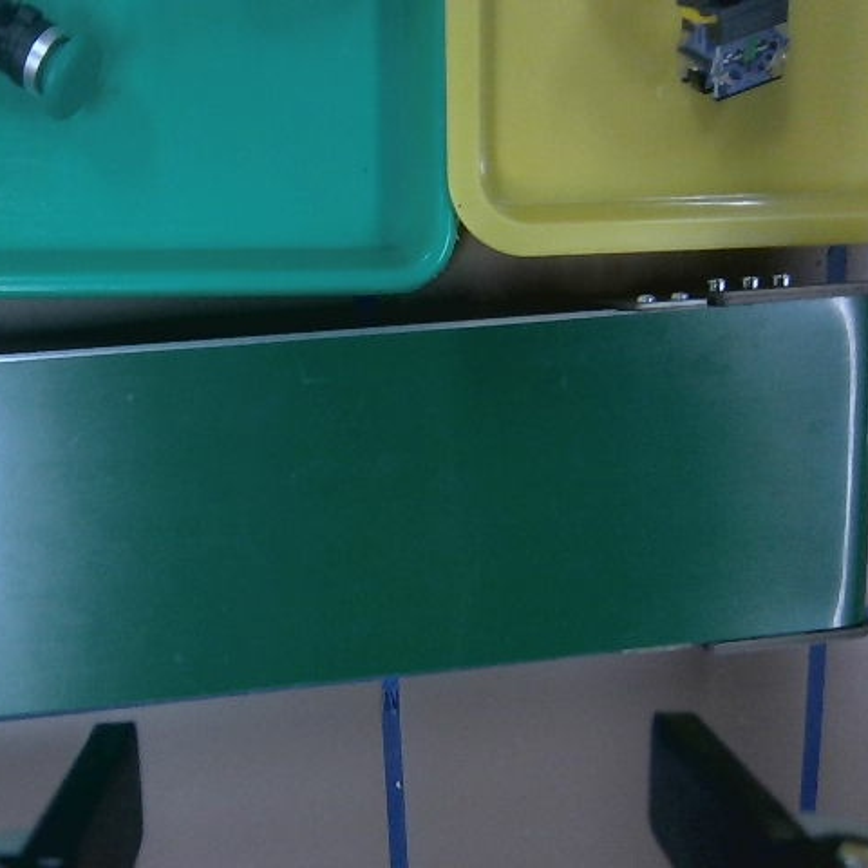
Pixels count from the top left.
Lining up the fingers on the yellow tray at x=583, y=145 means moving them 10.7 cm to the right and 16.6 cm up.
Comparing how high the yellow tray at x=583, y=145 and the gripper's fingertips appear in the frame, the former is higher.
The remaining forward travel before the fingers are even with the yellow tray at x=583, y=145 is 25.5 cm.
